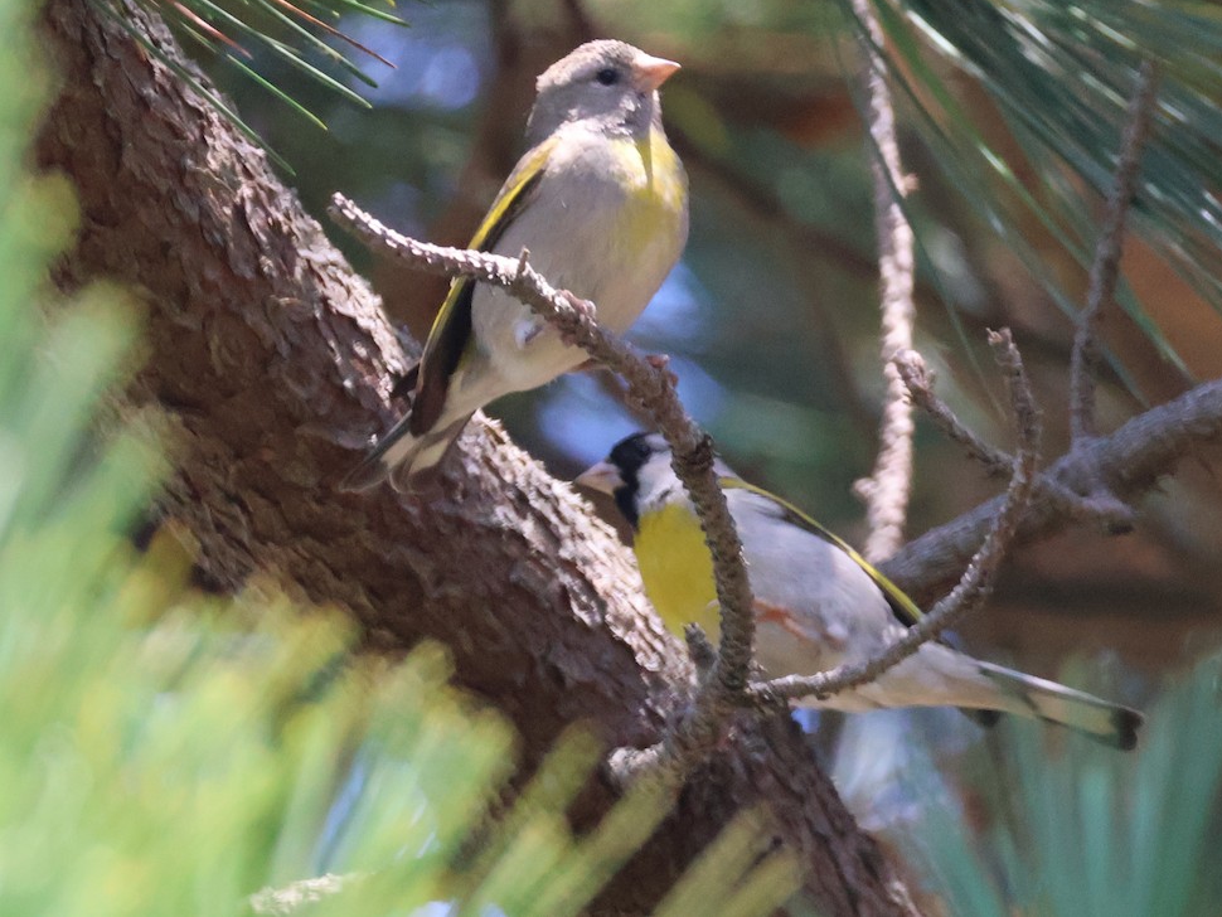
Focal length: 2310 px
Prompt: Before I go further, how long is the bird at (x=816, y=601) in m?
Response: My estimate is 0.120m.

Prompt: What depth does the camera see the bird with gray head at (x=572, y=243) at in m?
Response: I'd say 0.404m.

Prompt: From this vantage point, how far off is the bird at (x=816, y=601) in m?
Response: I'd estimate 0.453m.

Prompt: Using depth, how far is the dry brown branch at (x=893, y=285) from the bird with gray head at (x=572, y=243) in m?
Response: approx 0.061m

